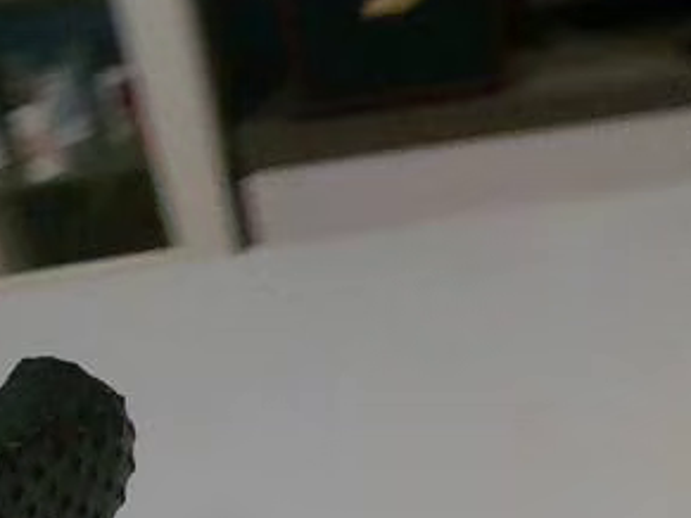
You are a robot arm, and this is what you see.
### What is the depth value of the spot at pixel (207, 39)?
Around 97.6 cm.

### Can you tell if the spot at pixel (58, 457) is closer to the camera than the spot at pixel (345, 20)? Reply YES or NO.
YES

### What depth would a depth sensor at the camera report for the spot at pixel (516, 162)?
96.7 cm or so.

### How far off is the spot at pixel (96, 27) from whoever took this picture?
Close to 94.7 cm.

